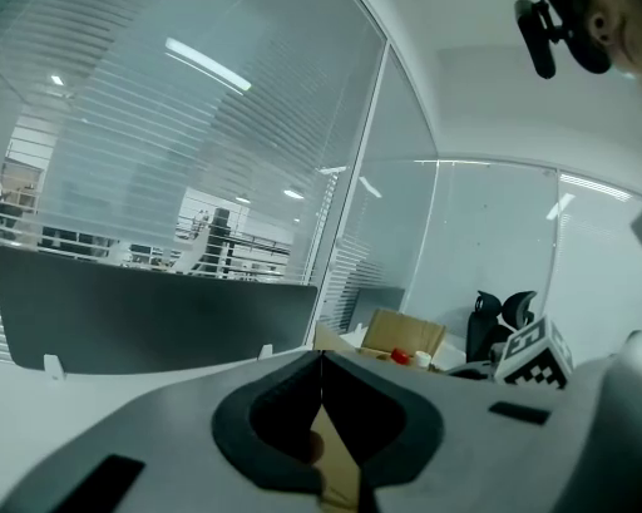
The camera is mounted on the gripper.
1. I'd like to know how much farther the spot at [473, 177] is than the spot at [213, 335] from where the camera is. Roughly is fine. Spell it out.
One hundred two centimetres
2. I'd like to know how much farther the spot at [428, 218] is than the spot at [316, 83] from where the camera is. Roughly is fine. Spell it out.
One hundred eighteen centimetres
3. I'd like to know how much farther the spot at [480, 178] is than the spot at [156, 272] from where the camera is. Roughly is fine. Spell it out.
One hundred nine centimetres
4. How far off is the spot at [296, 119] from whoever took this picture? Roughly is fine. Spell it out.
Fifty centimetres
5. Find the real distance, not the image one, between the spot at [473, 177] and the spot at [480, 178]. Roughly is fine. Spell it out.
Seven centimetres
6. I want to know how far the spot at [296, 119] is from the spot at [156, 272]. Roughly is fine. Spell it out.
Fifty-five centimetres
